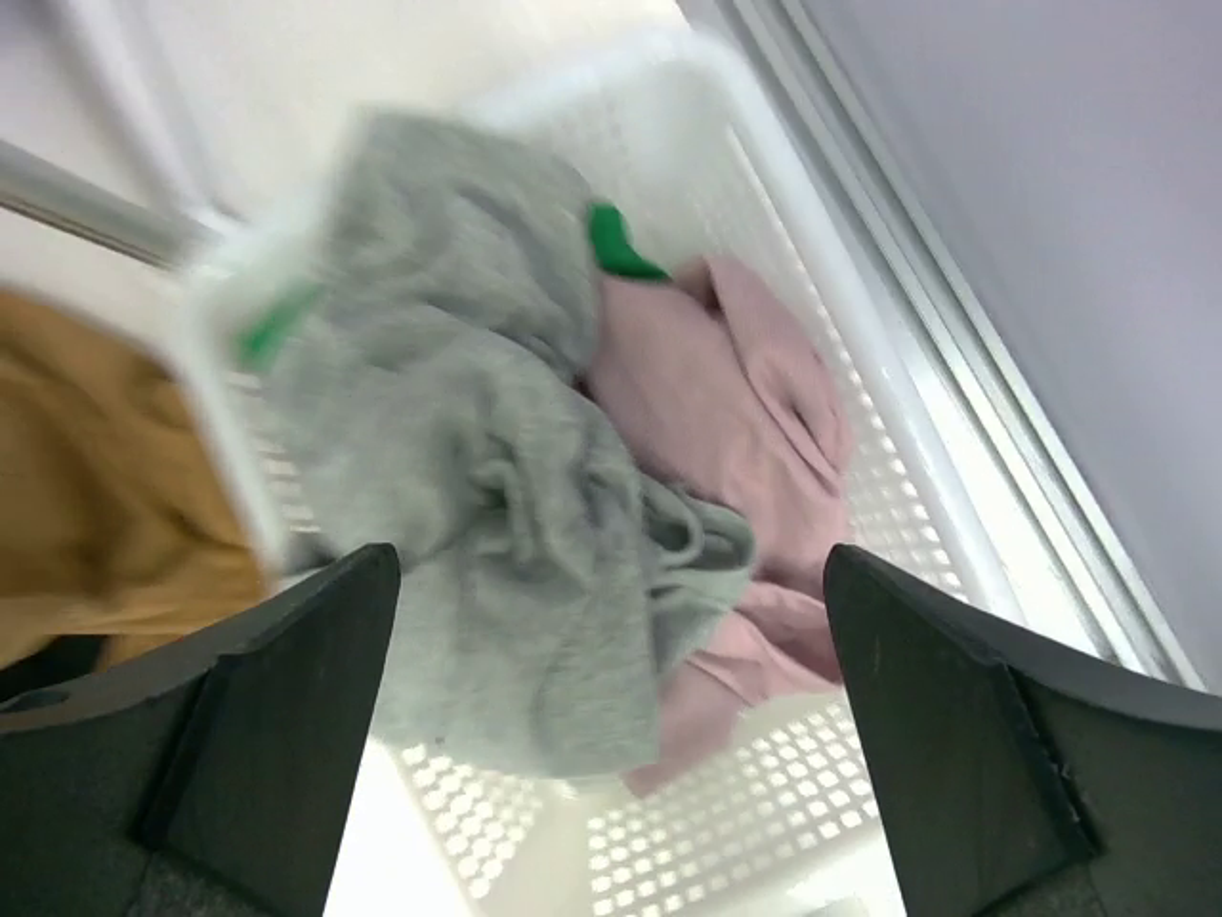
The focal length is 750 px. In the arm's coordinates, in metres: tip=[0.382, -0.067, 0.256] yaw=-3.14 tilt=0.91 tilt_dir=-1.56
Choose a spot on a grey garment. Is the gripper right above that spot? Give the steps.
Grey garment: pixel (478, 499)
Going straight down, the gripper lands at: (619, 532)
Gap right in the image ≈ -0.051 m
Gap up in the image ≈ 0.013 m
Image right, in the arm's axes = (cos(yaw), sin(yaw)) = (cos(-3.14), sin(-3.14)) = (-1.000, -0.002)
Image up, in the arm's axes = (-sin(yaw), cos(yaw)) = (0.002, -1.000)
Move = gap right × image right + gap up × image up = -0.051 × (-1.000, -0.002) + 0.013 × (0.002, -1.000) = (0.051, -0.013) m
Goal = tip + move = (0.382, -0.067) + (0.051, -0.013) = (0.433, -0.080) m
Distance to move = √(0.051² + (-0.013)²) = 0.053 m
Lined up (within 0.02 m)? 0.053 ≥ 0.02, so no
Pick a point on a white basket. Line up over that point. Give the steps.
White basket: pixel (745, 812)
Going straight down, the gripper lands at: (619, 532)
Gap right in the image ≈ 0.056 m
Gap up in the image ≈ -0.133 m
Image right, in the arm's axes = (cos(yaw), sin(yaw)) = (cos(-3.14), sin(-3.14)) = (-1.000, -0.002)
Image up, in the arm's axes = (-sin(yaw), cos(yaw)) = (0.002, -1.000)
Move = gap right × image right + gap up × image up = 0.056 × (-1.000, -0.002) + (-0.133) × (0.002, -1.000) = (-0.056, 0.133) m
Goal = tip + move = (0.382, -0.067) + (-0.056, 0.133) = (0.326, 0.066) m
Distance to move = √((-0.056)² + 0.133²) = 0.144 m
Lined up already (within 0.02 m)? 0.144 ≥ 0.02, so no
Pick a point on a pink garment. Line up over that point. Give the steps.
Pink garment: pixel (736, 411)
Going straight down, the gripper lands at: (619, 532)
Gap right in the image ≈ 0.049 m
Gap up in the image ≈ 0.049 m
Image right, in the arm's axes = (cos(yaw), sin(yaw)) = (cos(-3.14), sin(-3.14)) = (-1.000, -0.002)
Image up, in the arm's axes = (-sin(yaw), cos(yaw)) = (0.002, -1.000)
Move = gap right × image right + gap up × image up = 0.049 × (-1.000, -0.002) + 0.049 × (0.002, -1.000) = (-0.049, -0.049) m
Goal = tip + move = (0.382, -0.067) + (-0.049, -0.049) = (0.333, -0.116) m
Distance to move = √((-0.049)² + (-0.049)²) = 0.069 m
Lined up already (within 0.02 m)? 0.069 ≥ 0.02, so no
